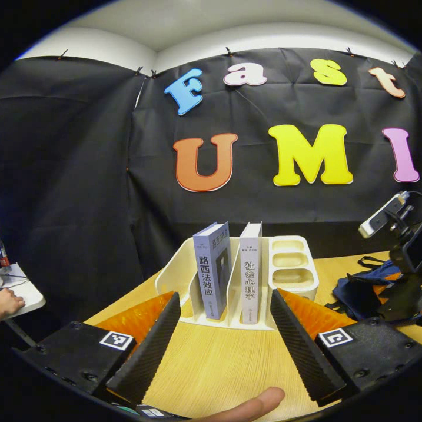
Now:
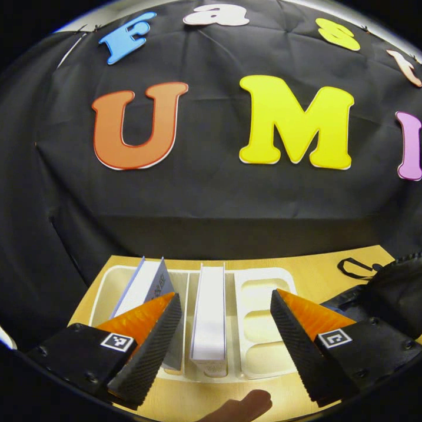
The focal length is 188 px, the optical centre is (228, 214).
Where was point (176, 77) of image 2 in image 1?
[228, 129]
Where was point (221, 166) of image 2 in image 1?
[261, 188]
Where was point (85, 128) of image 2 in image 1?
[168, 161]
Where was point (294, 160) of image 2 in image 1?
[310, 181]
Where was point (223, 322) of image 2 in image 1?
[257, 231]
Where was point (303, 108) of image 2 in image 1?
[311, 144]
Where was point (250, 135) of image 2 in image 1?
[279, 167]
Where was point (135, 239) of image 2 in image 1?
hidden
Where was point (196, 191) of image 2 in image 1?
[246, 205]
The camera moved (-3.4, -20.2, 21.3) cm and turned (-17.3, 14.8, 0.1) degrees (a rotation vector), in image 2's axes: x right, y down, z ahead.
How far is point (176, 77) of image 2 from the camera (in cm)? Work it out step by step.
Match in image 1: (228, 129)
Lens distortion: too large to triangulate
Depth by eye ≈ 37.5 cm
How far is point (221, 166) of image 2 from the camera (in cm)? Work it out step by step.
Match in image 1: (261, 188)
Lens distortion: too large to triangulate
Depth by eye ≈ 49.2 cm
